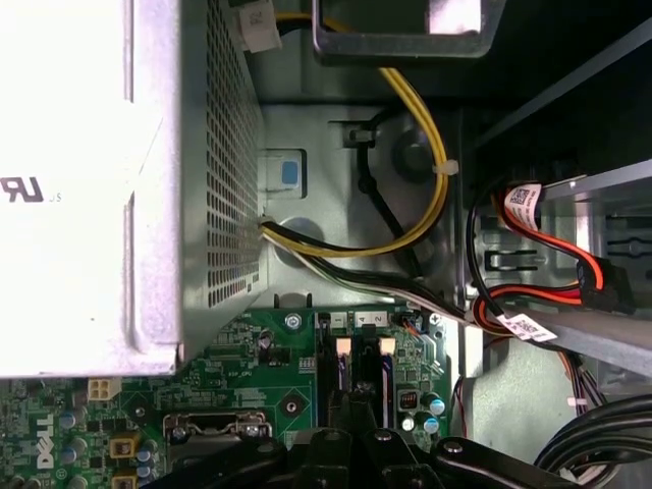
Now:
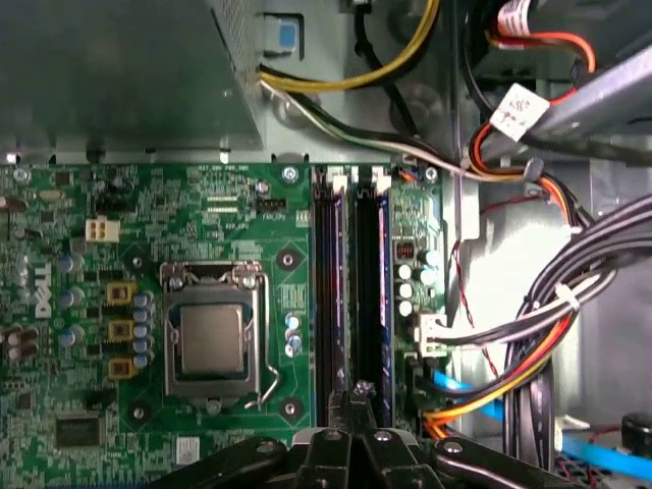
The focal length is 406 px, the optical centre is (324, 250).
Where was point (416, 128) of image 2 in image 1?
[418, 264]
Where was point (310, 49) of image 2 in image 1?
[312, 185]
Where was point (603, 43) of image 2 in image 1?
[608, 206]
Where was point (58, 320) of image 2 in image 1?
[60, 470]
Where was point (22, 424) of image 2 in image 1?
out of view
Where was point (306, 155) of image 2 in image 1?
[309, 295]
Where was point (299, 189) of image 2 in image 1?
[302, 336]
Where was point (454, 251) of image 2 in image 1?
[457, 388]
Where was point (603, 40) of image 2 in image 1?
[608, 206]
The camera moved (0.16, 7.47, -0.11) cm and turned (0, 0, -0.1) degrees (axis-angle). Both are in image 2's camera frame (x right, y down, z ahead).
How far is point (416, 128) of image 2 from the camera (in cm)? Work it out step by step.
Same point in image 1: (418, 264)
Lens distortion: small
Without the rotation = (418, 264) rotated by (0, 0, 0.1) degrees = (418, 264)
Disparity in y = 264 − 128 = 136 px
Pixels from centre = 264 − 250 = 14 px
Depth = (focal length × move down − pixels from centre × move ahead) / disparity = (406 × 7.47 − 14 × (-0.11)) / 136 = (3032.82 − (-1.54)) / 136 = 3034.36 / 136 = 22.3 cm
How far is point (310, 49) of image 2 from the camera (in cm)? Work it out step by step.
Same point in image 1: (312, 185)
Lens distortion: small
Without the rotation = (312, 185) rotated by (0, 0, 0.1) degrees = (312, 185)
Disparity in y = 185 − 49 = 136 px
Pixels from centre = 185 − 250 = -65 px
Depth = (focal length × move down − pixels from centre × move ahead) / disparity = (406 × 7.47 − (-65) × (-0.11)) / 136 = (3032.82 − 7.15) / 136 = 3025.67 / 136 = 22.2 cm
